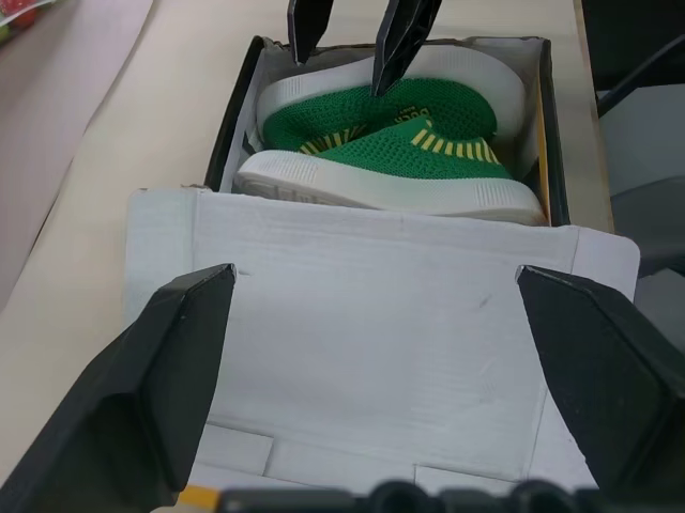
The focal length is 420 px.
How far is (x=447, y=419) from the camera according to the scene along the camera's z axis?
0.609ft

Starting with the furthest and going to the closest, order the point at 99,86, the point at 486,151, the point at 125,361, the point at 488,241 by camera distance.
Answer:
the point at 99,86, the point at 486,151, the point at 488,241, the point at 125,361

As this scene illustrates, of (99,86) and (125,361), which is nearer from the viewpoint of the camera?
(125,361)

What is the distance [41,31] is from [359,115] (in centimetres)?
31.0

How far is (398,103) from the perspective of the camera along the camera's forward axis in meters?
0.229

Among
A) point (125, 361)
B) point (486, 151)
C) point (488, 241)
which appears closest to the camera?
point (125, 361)

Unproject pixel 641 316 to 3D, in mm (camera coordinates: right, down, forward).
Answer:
(50, 10, 69)

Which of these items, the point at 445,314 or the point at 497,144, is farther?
the point at 497,144

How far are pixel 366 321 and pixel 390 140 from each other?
0.302ft

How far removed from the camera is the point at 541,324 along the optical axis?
0.092m

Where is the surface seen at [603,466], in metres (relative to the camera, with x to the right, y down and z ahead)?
(0.043, 0.035, 0.069)

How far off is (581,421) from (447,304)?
10.3cm

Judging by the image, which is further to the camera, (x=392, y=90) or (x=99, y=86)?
(x=99, y=86)

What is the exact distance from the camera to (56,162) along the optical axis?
0.294 metres

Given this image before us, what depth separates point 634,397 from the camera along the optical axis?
0.062 metres

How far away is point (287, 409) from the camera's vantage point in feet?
0.658

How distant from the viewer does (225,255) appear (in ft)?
0.649

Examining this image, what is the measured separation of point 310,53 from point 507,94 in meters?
0.110

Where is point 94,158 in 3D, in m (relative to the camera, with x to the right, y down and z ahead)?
(-0.172, -0.070, 0.294)

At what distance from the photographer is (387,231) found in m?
0.180

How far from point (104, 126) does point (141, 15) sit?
0.398ft

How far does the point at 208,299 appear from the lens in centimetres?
8.4

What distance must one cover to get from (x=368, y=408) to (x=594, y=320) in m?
0.138
